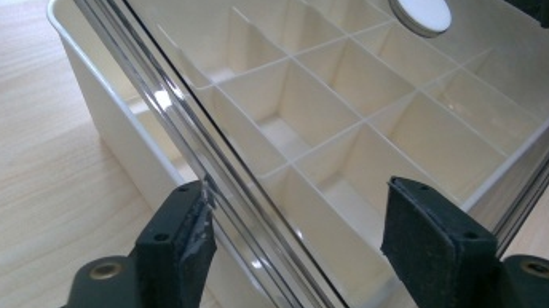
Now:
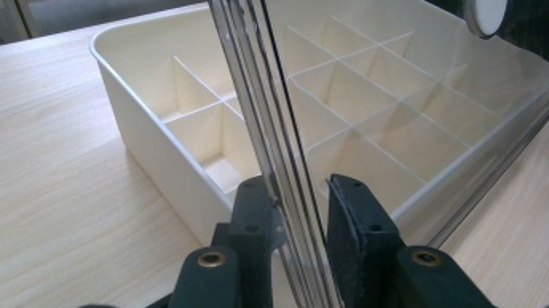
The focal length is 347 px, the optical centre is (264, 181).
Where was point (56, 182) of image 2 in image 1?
[14, 175]
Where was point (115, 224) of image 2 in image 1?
[84, 229]
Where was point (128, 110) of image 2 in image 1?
[95, 93]
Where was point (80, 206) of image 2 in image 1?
[43, 206]
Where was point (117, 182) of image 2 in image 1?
[88, 177]
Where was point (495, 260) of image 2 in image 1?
hidden
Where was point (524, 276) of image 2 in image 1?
hidden
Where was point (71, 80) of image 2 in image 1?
[35, 48]
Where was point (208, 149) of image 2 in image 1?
hidden
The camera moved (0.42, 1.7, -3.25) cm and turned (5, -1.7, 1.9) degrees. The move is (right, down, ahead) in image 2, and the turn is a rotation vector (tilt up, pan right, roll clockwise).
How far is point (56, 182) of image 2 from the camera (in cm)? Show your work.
Match in image 1: (14, 175)
Lens distortion: small
With the camera's turn undone = (14, 175) rotated by (-5, 1.7, -1.9) degrees = (29, 213)
Disparity in y = 213 - 182 = 31 px
Pixels from centre = 213 - 181 = 32 px
Depth = (focal length * move down - pixels from centre * move ahead) / disparity = (347 * 1.7 - 32 * (-3.25)) / 31 = (589.9 - (-104)) / 31 = 693.9 / 31 = 22.4 cm
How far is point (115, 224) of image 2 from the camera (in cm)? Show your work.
Match in image 1: (84, 229)
Lens distortion: small
With the camera's turn undone = (84, 229) rotated by (-5, 1.7, -1.9) degrees = (96, 265)
Disparity in y = 265 - 224 = 41 px
Pixels from centre = 265 - 181 = 84 px
Depth = (focal length * move down - pixels from centre * move ahead) / disparity = (347 * 1.7 - 84 * (-3.25)) / 41 = (589.9 - (-273)) / 41 = 862.9 / 41 = 21.0 cm
